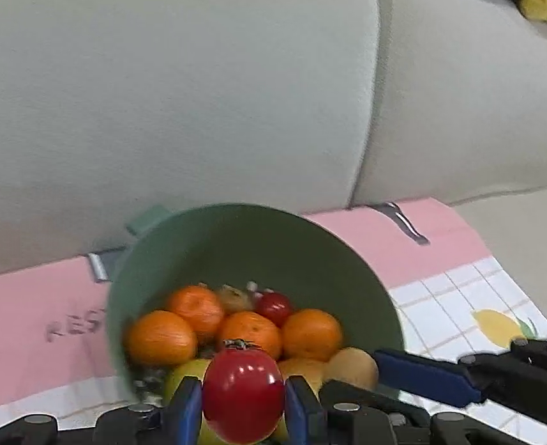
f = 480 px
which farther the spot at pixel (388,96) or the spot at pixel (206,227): The spot at pixel (388,96).
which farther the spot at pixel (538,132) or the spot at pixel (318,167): The spot at pixel (538,132).
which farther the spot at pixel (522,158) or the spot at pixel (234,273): The spot at pixel (522,158).
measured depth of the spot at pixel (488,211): 65.3 cm.
